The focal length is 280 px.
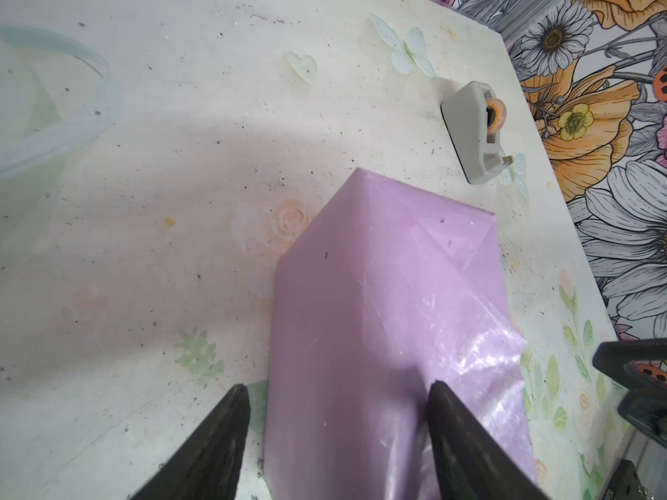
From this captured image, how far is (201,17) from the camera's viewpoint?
0.774 feet

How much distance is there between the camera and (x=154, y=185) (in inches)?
7.47

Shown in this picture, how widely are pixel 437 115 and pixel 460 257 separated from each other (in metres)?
0.319

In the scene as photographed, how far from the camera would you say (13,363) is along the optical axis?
14.2cm

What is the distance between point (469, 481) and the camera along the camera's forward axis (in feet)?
0.227

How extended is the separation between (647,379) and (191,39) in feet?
1.235

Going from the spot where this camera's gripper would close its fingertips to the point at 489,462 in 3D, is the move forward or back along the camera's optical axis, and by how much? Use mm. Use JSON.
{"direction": "back", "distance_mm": 33}

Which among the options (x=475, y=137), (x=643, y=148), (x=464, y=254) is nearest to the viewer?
(x=464, y=254)

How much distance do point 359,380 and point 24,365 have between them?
0.169 meters

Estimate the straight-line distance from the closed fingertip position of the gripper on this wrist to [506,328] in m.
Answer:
0.087

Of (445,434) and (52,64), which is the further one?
(52,64)

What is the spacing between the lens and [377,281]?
10.2 centimetres

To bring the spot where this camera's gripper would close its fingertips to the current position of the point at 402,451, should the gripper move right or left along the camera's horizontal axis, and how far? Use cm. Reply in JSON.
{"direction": "right", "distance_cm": 2.0}

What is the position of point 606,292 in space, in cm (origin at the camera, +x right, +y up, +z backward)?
(55.6, -8.0, -56.0)

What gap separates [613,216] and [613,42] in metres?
0.297

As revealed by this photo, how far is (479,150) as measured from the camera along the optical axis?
0.357 m

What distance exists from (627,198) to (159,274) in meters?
0.745

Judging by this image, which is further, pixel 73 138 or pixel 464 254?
pixel 73 138

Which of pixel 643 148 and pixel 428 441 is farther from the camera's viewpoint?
pixel 643 148

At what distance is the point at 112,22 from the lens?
0.200 meters

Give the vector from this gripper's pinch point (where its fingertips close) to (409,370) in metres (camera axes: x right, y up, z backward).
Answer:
(0.025, 0.010, -0.001)

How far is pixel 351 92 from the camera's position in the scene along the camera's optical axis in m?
0.305

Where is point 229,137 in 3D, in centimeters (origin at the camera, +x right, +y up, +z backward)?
(-8.3, 8.4, -22.4)

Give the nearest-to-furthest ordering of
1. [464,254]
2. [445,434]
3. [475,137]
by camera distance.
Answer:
[445,434] < [464,254] < [475,137]

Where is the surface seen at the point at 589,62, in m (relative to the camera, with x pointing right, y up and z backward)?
(0.494, 0.338, -0.518)

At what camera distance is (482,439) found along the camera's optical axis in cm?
6.9

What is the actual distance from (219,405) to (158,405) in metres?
0.113
